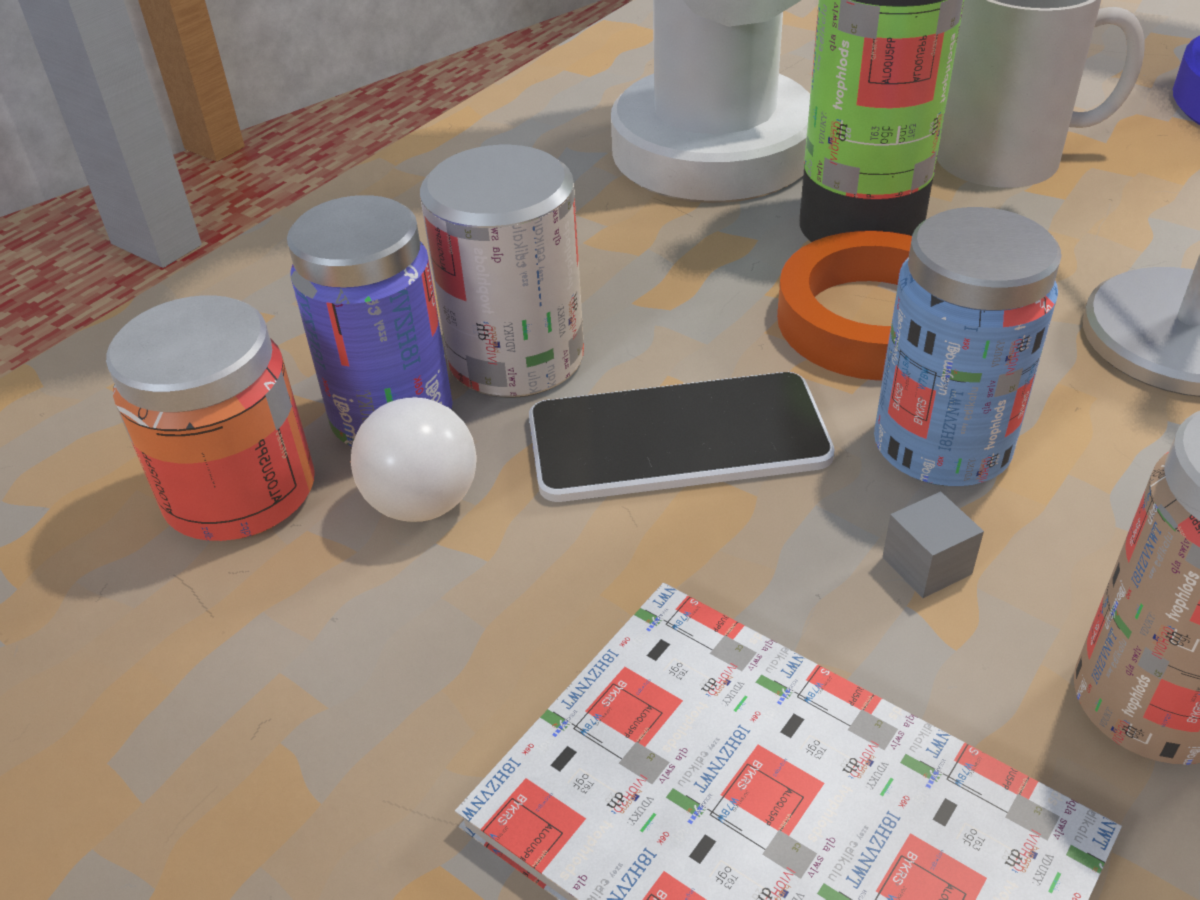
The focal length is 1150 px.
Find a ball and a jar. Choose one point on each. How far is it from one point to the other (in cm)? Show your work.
Ball: pixel (413, 459), depth: about 49.8 cm
Jar: pixel (367, 308), depth: about 50.7 cm
Offset across the image: about 7.0 cm
Depth offset = 50.7 - 49.8 = 0.9 cm
Total distance = sqrt(offset across the image^2 + depth offset^2) = sqrt(7.0^2 + 0.9^2) = 7.1 cm
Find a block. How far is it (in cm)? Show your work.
Pixel: (932, 544)
Edge pixels: (899, 511), (965, 576)
Size in the image = sqrt((965 - 899)^2 + (576 - 511)^2) = 93 px
Physical size: about 4.1 cm
Depth = focal length * physical size / size in the image = 1150 * 4.1 / 93 = 50.7 cm
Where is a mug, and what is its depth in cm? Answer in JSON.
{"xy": [1025, 86], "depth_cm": 68.9}
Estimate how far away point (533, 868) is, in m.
0.400
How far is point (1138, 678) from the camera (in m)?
0.404
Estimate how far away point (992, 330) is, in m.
0.470
